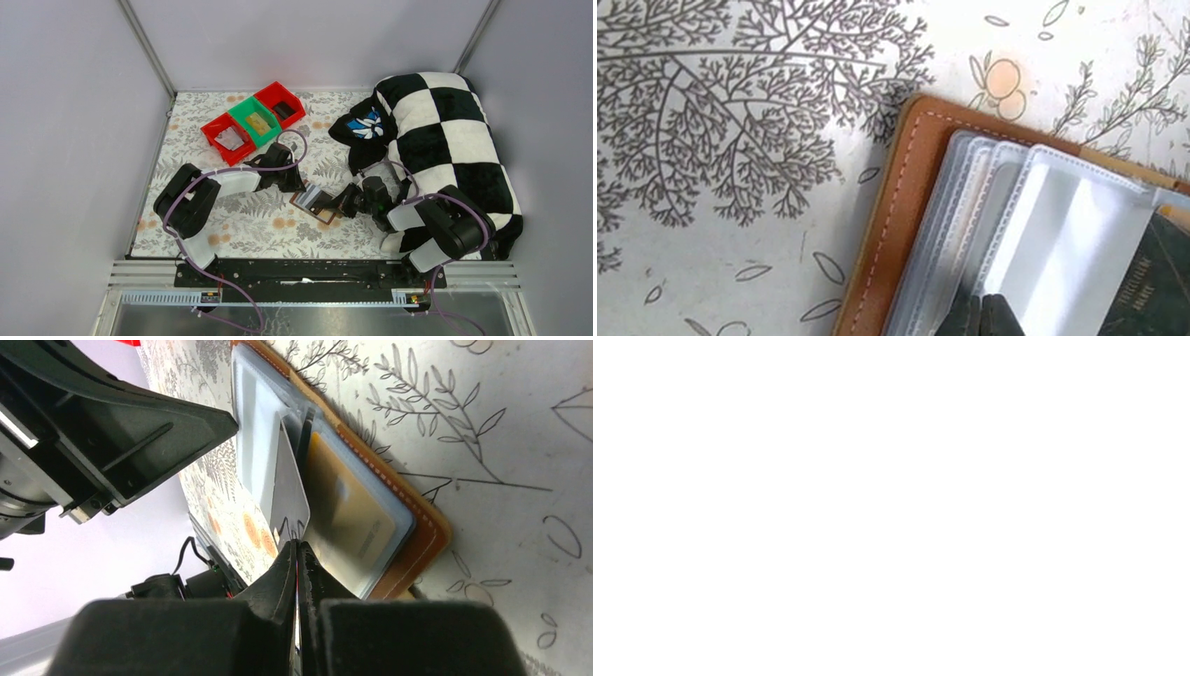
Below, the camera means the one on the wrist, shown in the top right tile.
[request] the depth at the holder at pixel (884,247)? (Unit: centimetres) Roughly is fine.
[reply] about 15 centimetres
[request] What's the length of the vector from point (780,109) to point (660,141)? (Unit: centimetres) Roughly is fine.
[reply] about 2 centimetres
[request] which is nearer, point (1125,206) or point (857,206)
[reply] point (857,206)
